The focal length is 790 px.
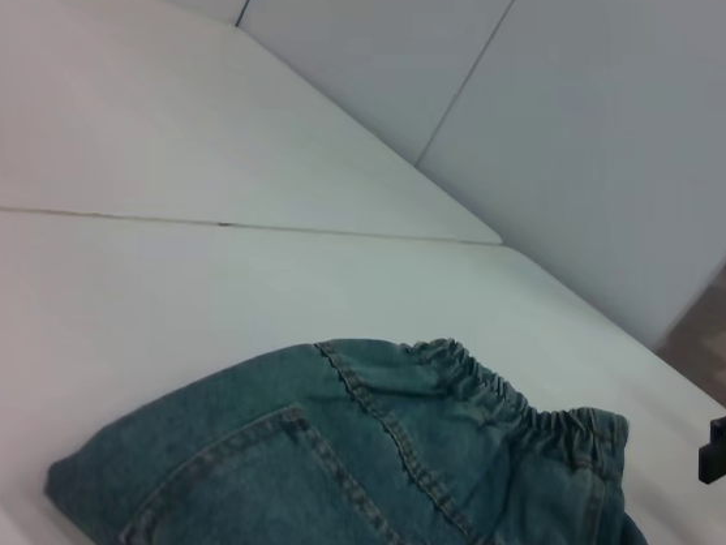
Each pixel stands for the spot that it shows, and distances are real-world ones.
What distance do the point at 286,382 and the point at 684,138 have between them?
0.62 metres

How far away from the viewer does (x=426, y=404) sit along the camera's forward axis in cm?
47.1

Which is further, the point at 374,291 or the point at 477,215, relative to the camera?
the point at 477,215

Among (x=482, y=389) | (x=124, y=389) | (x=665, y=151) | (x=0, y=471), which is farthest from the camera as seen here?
(x=665, y=151)

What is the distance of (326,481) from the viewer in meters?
0.36

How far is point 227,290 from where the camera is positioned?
0.49 meters

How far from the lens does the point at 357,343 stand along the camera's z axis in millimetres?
498

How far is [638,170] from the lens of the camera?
88.9cm

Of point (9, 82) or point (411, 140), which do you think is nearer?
point (9, 82)

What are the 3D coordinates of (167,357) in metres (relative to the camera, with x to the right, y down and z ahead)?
(-0.097, 0.043, 0.397)

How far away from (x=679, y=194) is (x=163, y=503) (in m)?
0.72

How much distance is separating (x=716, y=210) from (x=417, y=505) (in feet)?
2.00

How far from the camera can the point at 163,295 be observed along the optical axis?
1.465ft

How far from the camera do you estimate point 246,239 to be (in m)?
0.57

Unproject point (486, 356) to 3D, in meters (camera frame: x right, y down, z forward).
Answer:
(0.096, 0.065, 0.614)

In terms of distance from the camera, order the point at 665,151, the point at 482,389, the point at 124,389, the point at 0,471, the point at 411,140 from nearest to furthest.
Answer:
the point at 0,471 < the point at 124,389 < the point at 482,389 < the point at 665,151 < the point at 411,140

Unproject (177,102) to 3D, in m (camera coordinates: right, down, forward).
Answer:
(-0.175, -0.161, 0.758)

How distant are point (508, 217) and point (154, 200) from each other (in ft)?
1.76

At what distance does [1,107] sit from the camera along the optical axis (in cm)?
54.7

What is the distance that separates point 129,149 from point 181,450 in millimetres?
333

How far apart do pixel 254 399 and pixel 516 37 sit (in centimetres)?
70.7

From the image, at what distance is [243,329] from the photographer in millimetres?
458

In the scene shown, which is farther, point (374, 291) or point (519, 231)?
point (519, 231)
